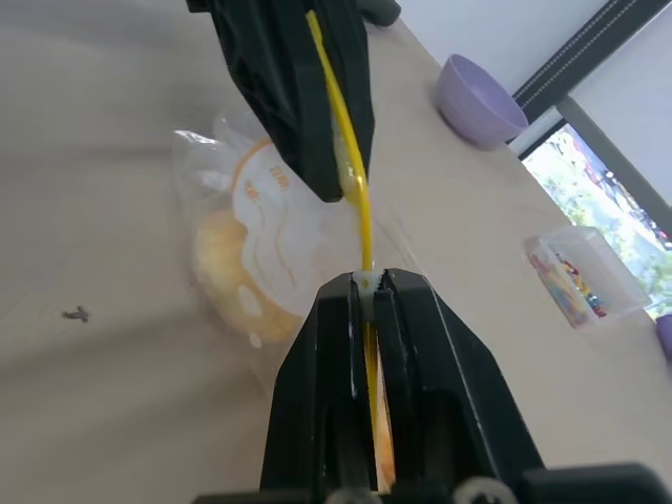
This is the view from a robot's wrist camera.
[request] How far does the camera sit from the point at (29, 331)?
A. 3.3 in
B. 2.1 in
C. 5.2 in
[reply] C
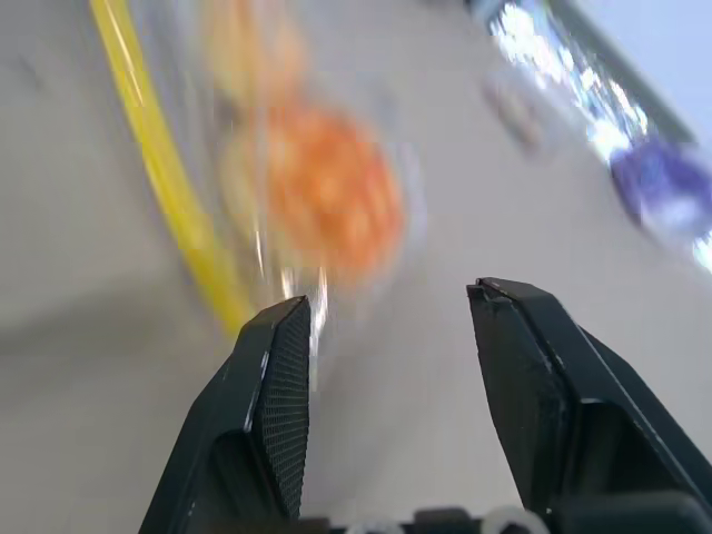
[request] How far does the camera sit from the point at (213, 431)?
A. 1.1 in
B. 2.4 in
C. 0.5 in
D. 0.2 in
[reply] B
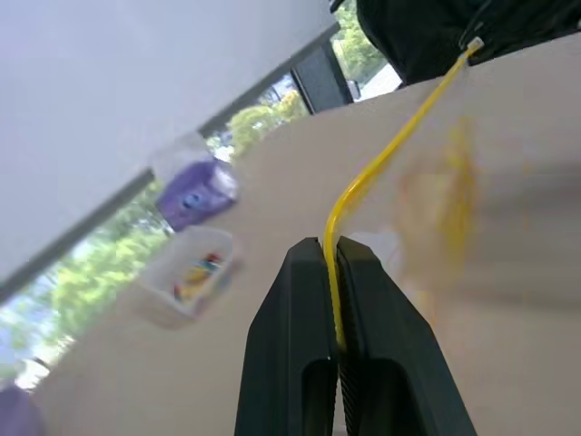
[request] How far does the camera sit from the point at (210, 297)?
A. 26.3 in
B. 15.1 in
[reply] B
